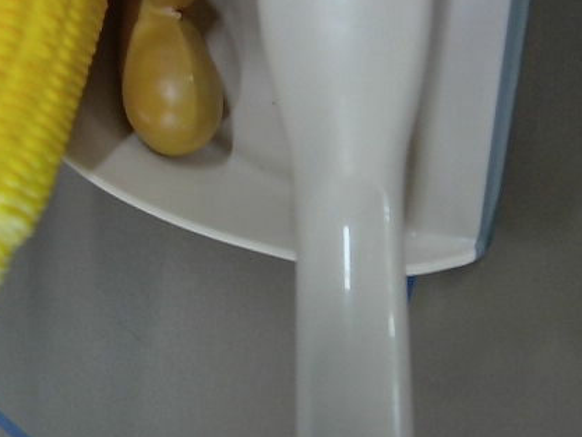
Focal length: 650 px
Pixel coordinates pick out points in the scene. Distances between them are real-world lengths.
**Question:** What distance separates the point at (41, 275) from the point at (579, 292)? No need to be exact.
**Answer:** ~276 mm

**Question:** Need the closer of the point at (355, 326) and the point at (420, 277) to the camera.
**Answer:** the point at (355, 326)

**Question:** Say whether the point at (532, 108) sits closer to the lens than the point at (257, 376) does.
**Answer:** yes

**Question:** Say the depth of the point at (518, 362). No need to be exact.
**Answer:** ~201 mm

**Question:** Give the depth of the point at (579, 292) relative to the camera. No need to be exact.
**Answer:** ~187 mm

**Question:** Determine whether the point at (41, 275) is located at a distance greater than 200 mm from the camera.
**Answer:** yes

